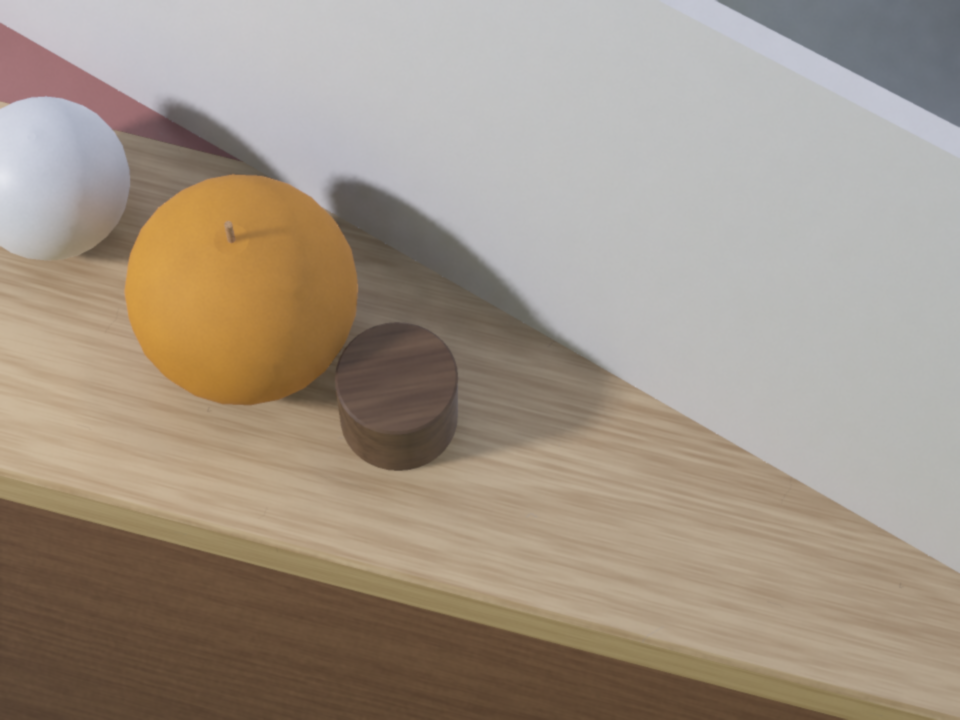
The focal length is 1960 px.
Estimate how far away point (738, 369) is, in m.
0.629
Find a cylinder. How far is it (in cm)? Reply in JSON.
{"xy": [397, 396], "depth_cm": 64.5}
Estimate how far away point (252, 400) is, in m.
0.648
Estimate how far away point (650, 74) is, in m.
0.518
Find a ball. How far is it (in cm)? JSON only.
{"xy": [58, 178], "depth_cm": 65.8}
